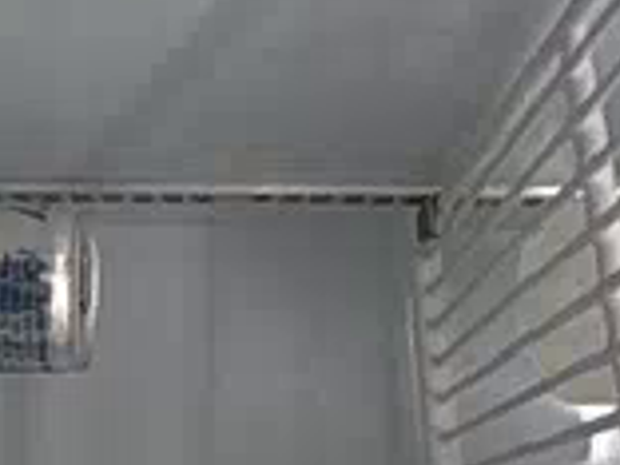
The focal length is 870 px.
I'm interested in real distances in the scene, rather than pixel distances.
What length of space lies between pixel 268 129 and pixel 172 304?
0.113m

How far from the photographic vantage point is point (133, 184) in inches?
15.29

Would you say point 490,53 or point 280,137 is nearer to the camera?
point 490,53

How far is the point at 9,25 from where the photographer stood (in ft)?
0.892

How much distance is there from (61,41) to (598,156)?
17.0 centimetres

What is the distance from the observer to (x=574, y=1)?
0.269 meters

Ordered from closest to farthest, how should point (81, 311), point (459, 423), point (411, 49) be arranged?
point (81, 311) < point (411, 49) < point (459, 423)

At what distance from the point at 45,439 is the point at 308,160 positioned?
0.177 m

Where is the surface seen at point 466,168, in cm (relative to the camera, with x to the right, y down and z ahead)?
(6.2, -2.6, 36.9)

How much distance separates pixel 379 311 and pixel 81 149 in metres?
0.169

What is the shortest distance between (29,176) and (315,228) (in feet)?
0.473

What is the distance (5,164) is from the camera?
1.192ft

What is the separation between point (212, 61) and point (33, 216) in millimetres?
91

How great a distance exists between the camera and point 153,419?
0.401 metres

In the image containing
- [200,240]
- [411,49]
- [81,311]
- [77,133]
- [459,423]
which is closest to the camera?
[81,311]

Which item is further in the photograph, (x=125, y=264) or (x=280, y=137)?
(x=125, y=264)

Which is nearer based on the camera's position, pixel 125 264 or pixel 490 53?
pixel 490 53

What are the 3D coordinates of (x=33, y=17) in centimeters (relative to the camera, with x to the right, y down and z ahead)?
(-8.9, -6.9, 26.9)

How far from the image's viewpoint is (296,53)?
0.991 feet

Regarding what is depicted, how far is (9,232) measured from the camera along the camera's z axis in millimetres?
242

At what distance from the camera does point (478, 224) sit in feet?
1.170

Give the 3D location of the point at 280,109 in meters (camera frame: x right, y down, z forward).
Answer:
(-0.013, -0.048, 0.337)

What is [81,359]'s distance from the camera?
25.3cm
